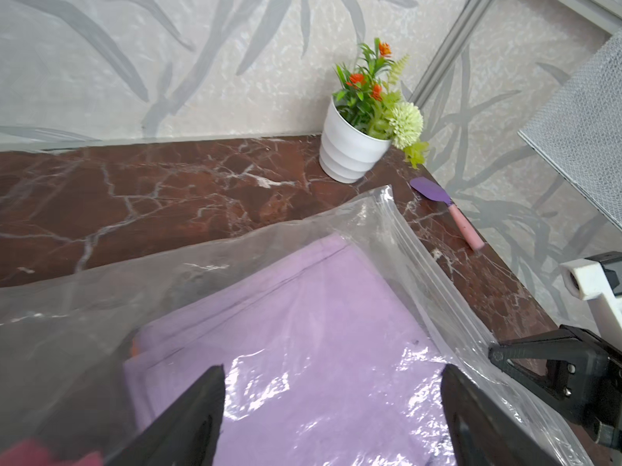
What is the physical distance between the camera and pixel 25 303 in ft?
0.846

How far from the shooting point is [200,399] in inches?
3.22

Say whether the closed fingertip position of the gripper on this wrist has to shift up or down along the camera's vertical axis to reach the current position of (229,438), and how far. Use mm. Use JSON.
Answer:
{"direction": "down", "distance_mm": 97}

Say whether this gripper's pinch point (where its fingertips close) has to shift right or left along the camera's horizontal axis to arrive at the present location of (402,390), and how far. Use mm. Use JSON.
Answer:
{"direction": "right", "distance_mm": 90}

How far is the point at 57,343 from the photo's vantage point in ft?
0.818

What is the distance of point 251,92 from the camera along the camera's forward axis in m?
0.453

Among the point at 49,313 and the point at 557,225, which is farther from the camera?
the point at 557,225

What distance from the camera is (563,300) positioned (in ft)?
1.684

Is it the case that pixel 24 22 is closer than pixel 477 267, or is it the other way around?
pixel 24 22

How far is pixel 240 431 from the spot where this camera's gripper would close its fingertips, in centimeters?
16.2

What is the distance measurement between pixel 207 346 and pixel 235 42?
382 mm

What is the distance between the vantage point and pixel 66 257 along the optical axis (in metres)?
0.289

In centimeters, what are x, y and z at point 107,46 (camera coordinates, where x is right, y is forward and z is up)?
(-23.8, 32.7, 20.7)

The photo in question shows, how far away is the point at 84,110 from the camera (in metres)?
0.364

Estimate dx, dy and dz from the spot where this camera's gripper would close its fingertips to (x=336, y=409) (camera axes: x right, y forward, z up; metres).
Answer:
(0.016, 0.147, -0.104)

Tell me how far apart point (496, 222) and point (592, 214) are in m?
0.167

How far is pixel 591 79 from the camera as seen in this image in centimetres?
39.2

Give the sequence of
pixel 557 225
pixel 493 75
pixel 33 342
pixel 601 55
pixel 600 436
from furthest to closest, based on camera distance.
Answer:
pixel 493 75
pixel 557 225
pixel 601 55
pixel 33 342
pixel 600 436

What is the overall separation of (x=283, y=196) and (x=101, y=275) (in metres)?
0.244

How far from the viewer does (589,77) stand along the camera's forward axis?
0.393m

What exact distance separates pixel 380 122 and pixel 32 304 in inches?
17.63

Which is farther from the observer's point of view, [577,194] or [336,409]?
[577,194]

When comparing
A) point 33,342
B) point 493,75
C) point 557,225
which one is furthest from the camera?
point 493,75

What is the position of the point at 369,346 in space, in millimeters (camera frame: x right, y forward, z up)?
(66, 281, -116)

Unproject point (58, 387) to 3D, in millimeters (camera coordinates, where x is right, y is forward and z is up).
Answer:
(-207, 234, -119)

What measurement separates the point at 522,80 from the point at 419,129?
0.313m

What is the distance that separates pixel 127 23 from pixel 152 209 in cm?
20.2
